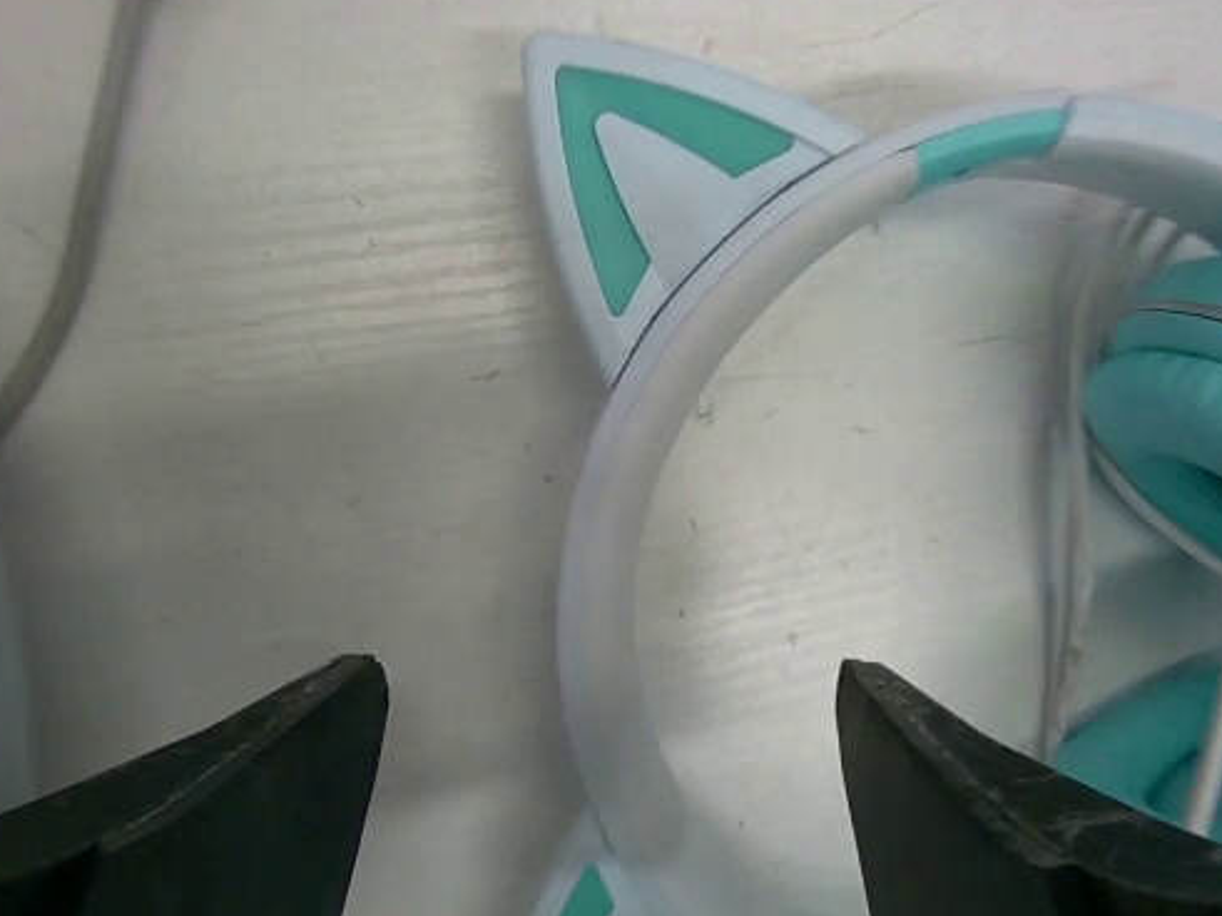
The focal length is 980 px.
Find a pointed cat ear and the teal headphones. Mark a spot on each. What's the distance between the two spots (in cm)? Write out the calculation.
Pointed cat ear: pixel (655, 145), depth: about 14.8 cm
Teal headphones: pixel (695, 187), depth: about 15.0 cm
Gap in the image plane: about 0.8 cm
Depth gap = 15.0 - 14.8 = 0.2 cm
Distance = sqrt(gap in the image plane^2 + depth gap^2) = sqrt(0.8^2 + 0.2^2) = 0.8 cm
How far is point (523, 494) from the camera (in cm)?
18.1
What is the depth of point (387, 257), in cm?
16.8
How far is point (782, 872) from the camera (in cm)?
20.8
